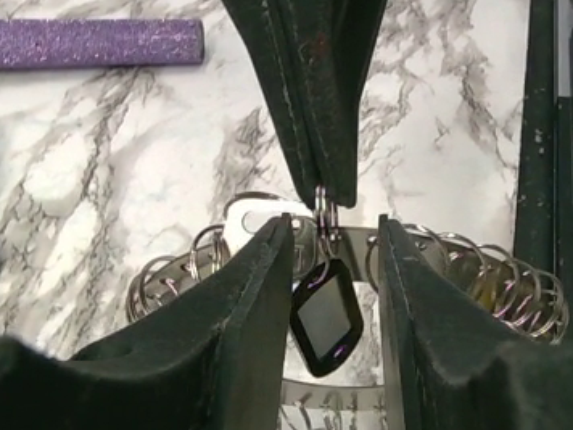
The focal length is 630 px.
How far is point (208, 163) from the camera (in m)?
0.47
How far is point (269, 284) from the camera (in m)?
0.11
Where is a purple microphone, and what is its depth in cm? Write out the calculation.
Location: (86, 44)
Endpoints: (57, 20), (57, 70)
Size in the image = 70 - 20 = 50 px
Real size ≈ 4.1 cm
Depth = focal length * real size / size in the image = 630 * 4.1 / 50 = 51.7 cm
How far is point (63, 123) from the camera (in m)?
0.50
